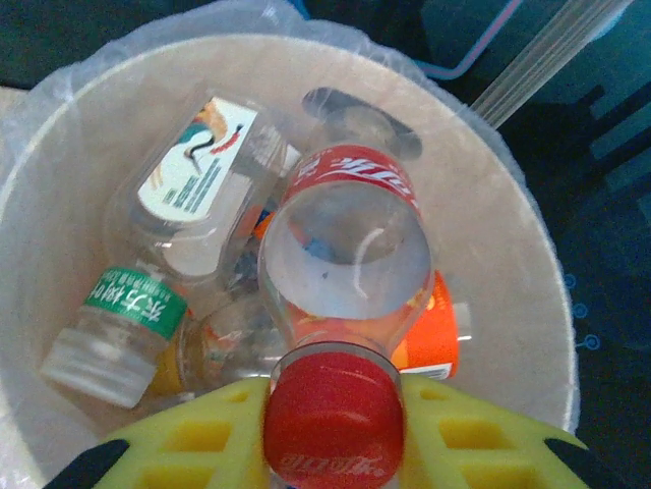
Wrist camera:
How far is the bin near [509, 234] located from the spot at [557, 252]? 31.7 centimetres
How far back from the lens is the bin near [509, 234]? 23.5 centimetres
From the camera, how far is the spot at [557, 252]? 49.5 centimetres
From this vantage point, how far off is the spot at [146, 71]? 18.3 centimetres
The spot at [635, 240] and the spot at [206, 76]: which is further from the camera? The spot at [635, 240]
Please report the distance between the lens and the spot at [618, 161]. 43.0 centimetres
